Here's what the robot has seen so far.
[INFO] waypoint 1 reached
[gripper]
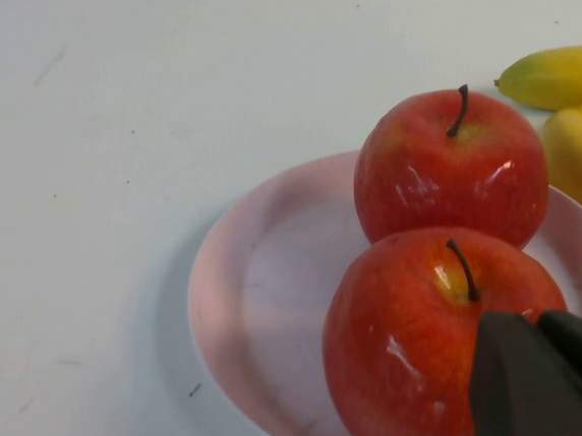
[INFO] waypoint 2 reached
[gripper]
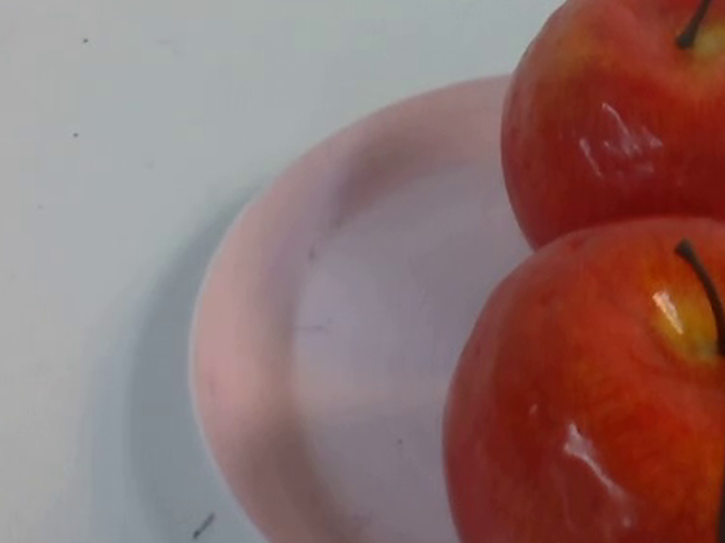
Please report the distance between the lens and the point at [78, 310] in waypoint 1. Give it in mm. 286 mm.
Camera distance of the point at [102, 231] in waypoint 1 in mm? 326 mm.
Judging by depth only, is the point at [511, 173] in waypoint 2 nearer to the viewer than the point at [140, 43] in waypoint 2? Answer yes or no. Yes.
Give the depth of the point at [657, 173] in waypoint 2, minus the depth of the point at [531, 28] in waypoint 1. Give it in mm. -231 mm.
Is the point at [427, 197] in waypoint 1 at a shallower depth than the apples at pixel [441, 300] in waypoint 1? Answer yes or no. No.
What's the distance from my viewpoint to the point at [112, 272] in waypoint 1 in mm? 302 mm.
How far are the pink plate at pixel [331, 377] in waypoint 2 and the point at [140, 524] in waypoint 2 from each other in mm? 55 mm.
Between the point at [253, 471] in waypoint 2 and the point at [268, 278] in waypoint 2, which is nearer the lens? The point at [253, 471] in waypoint 2.
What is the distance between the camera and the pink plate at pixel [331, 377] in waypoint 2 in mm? 277 mm.
